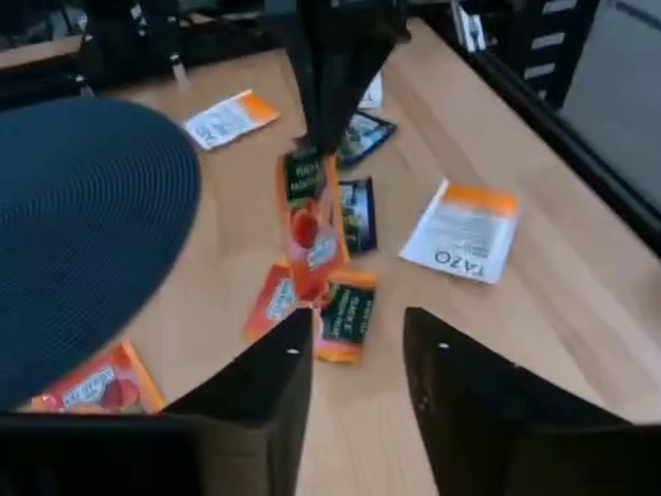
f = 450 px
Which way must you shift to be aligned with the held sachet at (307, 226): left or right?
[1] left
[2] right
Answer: 1
